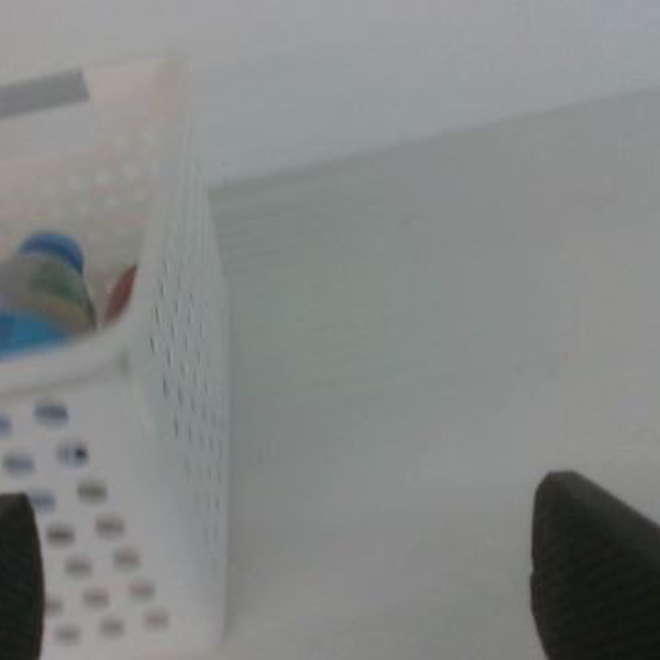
how far left-right is the bottle at (19, 323) relative to the hand
[millimetres] Digits only. Use signs: + is right.
-96
Report the distance the bottle at (19, 323) lies ahead of the fingertips along the gripper's heading. [millimetres] Digits only.
190
